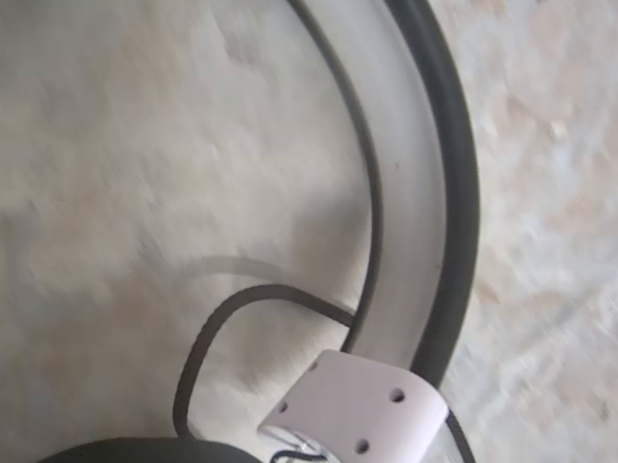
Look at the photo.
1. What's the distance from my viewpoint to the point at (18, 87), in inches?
The point at (18, 87) is at a depth of 5 in.
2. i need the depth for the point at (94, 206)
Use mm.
The point at (94, 206) has a depth from the camera of 131 mm.
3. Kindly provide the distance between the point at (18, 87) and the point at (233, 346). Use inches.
The distance from the point at (18, 87) to the point at (233, 346) is 4 in.
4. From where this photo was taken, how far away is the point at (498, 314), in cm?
The point at (498, 314) lies at roughly 23 cm from the camera.
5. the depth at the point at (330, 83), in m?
Looking through the camera, the point at (330, 83) is about 0.17 m away.
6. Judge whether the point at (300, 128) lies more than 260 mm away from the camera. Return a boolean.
False
